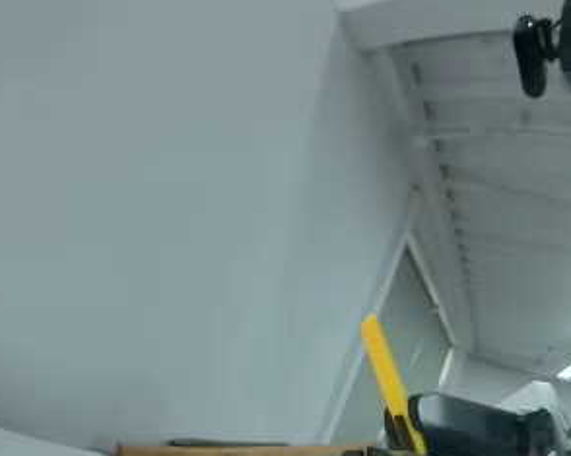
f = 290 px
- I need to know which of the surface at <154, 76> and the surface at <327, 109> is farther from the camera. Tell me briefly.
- Looks like the surface at <327, 109>.
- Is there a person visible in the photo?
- No, there is no person visible in the photo.
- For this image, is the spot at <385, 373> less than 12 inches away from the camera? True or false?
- True
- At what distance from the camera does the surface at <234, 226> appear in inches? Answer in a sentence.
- That's 36.8 inches.
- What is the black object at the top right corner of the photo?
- It appears to be a small black camera or similar device, seen only in part.
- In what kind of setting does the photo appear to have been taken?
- It appears to have been taken indoors, in a room with pale walls and a white, sloping ceiling.
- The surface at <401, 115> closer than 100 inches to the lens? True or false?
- True
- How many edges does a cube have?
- A cube has twelve edges.
